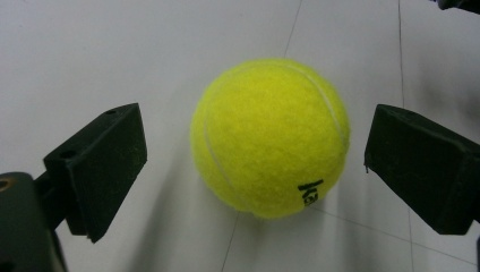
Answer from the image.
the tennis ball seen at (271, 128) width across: 6.0 cm
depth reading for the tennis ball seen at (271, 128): 7.8 cm
